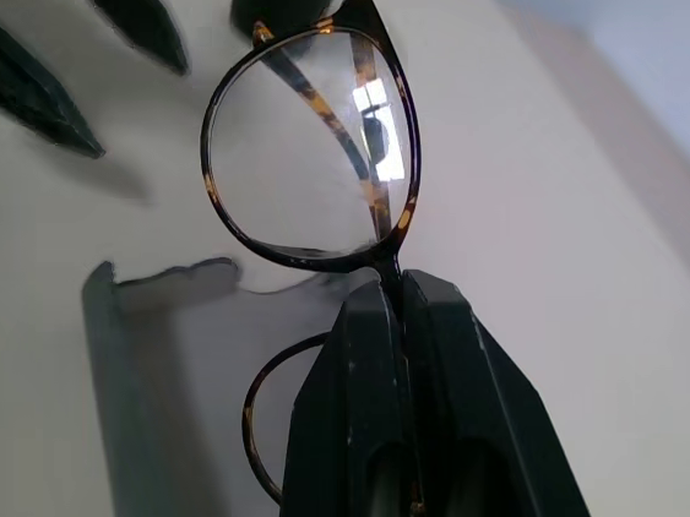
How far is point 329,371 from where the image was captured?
69mm

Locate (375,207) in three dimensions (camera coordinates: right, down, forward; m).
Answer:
(0.007, -0.012, 0.112)

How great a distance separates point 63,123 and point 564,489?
7.93 inches

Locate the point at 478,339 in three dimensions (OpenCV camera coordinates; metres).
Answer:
(0.019, 0.012, 0.070)

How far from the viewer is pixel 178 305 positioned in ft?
0.589

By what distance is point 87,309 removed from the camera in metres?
0.166

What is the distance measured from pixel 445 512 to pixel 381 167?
0.074 m

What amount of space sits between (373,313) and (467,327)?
0.048ft

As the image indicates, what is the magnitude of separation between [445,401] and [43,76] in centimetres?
19.5

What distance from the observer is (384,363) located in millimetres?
67

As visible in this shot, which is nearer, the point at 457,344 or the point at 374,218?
the point at 457,344

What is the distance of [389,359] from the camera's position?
68 millimetres

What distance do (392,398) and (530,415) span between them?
0.060ft

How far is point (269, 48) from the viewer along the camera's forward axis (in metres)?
0.116

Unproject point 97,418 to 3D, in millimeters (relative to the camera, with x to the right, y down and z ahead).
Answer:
(-77, 50, 148)

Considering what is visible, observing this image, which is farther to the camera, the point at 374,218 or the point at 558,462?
the point at 374,218

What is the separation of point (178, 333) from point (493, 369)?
133 millimetres

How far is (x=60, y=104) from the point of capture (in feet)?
0.600

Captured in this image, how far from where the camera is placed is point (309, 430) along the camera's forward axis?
2.43 inches

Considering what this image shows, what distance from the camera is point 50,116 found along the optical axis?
7.14 inches
